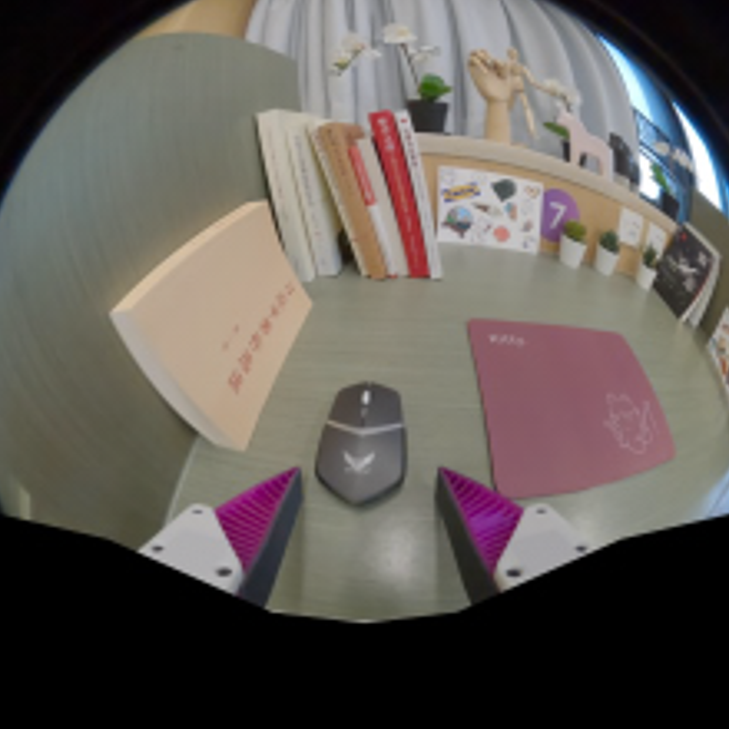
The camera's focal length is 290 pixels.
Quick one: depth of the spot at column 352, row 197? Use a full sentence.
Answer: Relative to the camera, the spot at column 352, row 197 sits at a depth of 32.8 cm.
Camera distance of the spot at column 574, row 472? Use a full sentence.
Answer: Measured from the camera, the spot at column 574, row 472 is 18.2 cm away.
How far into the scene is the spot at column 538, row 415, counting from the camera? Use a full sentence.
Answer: Looking through the camera, the spot at column 538, row 415 is about 22.6 cm away.
